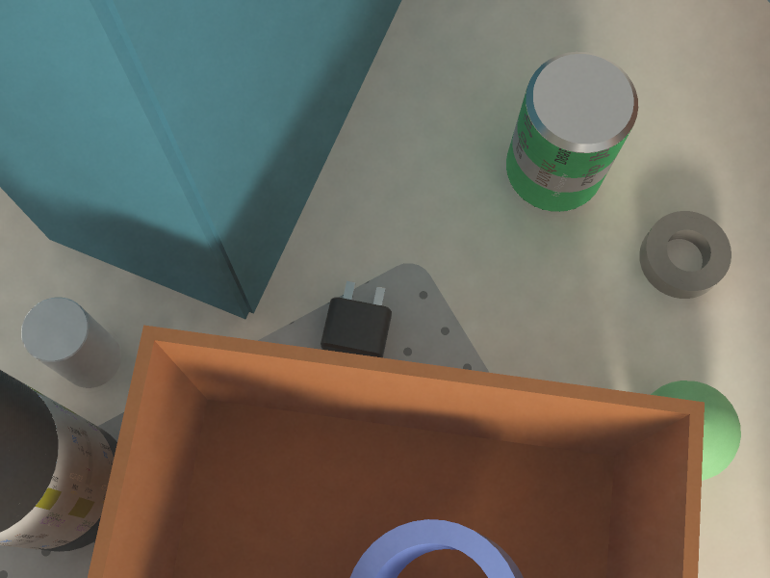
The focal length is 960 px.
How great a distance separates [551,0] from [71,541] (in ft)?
1.78

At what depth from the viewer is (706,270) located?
685mm

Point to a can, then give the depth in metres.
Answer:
[570,130], 0.617 metres

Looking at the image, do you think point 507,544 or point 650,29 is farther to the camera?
point 650,29

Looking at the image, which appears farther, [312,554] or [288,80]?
[312,554]

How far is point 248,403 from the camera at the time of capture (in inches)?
25.94

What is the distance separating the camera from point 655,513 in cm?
53.8

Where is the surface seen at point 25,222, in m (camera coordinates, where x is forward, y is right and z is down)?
(0.713, -0.268, -0.050)

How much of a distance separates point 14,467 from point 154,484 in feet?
0.37

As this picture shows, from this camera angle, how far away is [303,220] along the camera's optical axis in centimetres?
71.5

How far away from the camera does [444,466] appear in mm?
656

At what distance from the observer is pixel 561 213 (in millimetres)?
718

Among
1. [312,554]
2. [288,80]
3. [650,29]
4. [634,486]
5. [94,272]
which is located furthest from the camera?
[650,29]

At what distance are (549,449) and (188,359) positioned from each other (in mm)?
263

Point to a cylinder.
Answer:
(70, 342)

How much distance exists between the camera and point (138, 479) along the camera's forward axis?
51.4 cm

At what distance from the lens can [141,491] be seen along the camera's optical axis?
52.6 cm

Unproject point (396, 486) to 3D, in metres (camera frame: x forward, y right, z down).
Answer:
(0.652, 0.008, 0.135)

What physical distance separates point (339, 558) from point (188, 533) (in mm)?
103
